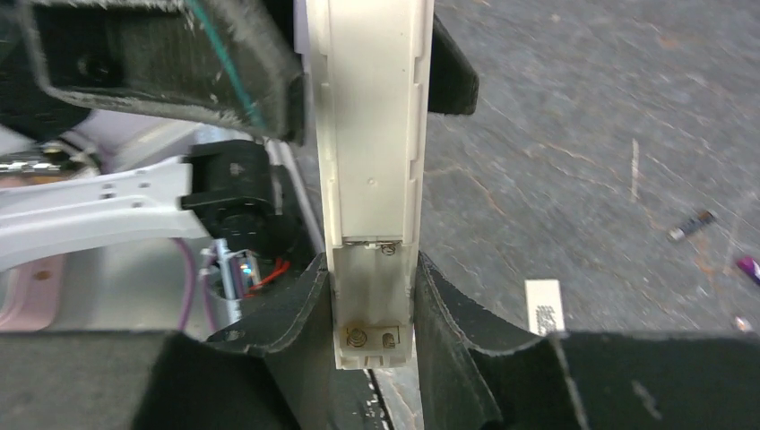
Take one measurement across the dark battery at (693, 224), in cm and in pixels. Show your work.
Actual size ≈ 4.0 cm
Edge pixels: (670, 238), (711, 214)
Apparent size = √((711 − 670)² + (238 − 214)²) = 48 px
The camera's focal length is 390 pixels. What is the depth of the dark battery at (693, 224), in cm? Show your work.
Depth = focal length × actual size / apparent size = 390 × 4.0 / 48 = 32.5 cm
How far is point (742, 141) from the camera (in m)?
0.355
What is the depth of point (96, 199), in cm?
31.4
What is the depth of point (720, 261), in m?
0.320
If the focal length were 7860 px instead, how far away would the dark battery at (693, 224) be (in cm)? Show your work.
Depth = focal length × actual size / apparent size = 7860 × 4.0 / 48 = 655.0 cm
